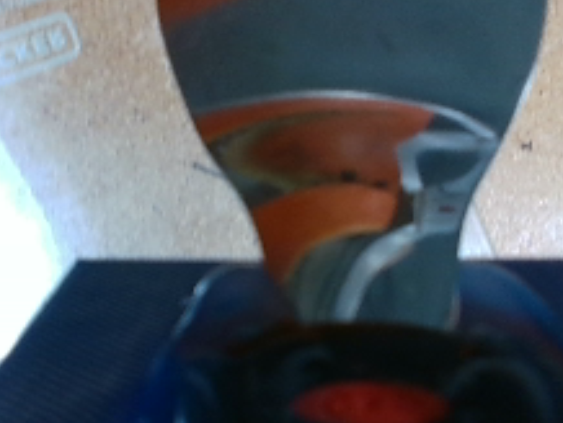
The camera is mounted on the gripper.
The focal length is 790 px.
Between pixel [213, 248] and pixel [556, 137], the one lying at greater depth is pixel [556, 137].
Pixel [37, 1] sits 253 mm from the camera.
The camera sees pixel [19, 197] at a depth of 250 mm.
